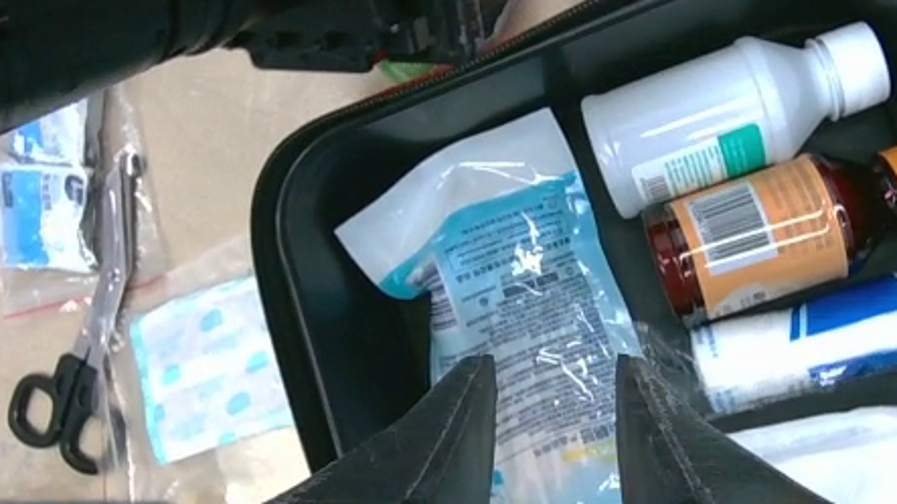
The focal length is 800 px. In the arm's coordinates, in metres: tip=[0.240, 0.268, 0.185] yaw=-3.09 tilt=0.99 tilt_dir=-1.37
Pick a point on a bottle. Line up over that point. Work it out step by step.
Bottle: pixel (729, 114)
Where the gripper would land: (655, 365)
Error right in the picture ≈ 0.032 m
Error up in the picture ≈ 0.080 m
Picture right, in the arm's axes = (cos(yaw), sin(yaw)) = (cos(-3.09), sin(-3.09)) = (-0.999, -0.052)
Picture up, in the arm's axes = (-sin(yaw), cos(yaw)) = (0.052, -0.999)
Move = error right · picture right + error up · picture up = 0.032 · (-0.999, -0.052) + 0.080 · (0.052, -0.999) = (-0.028, -0.082) m
Target = tip + move = (0.240, 0.268) + (-0.028, -0.082) = (0.212, 0.186) m
Distance to move = √((-0.028)² + (-0.082)²) = 0.087 m
Already lined up (within 0.02 m)? 0.087 ≥ 0.02, so no
